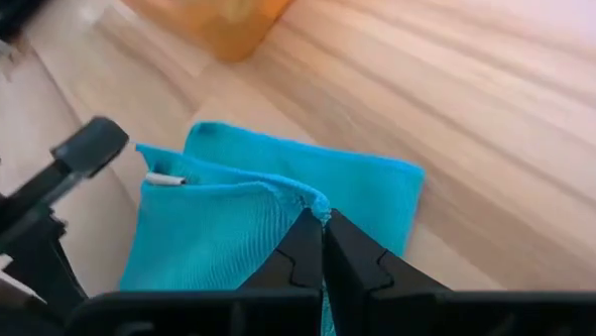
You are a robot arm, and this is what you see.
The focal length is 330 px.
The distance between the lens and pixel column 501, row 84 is 6.5 inches.
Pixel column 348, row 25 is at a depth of 8.4 inches.
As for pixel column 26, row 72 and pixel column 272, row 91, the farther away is pixel column 26, row 72.
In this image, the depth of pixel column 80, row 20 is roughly 13.8 inches.
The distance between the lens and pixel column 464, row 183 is 6.1 inches.
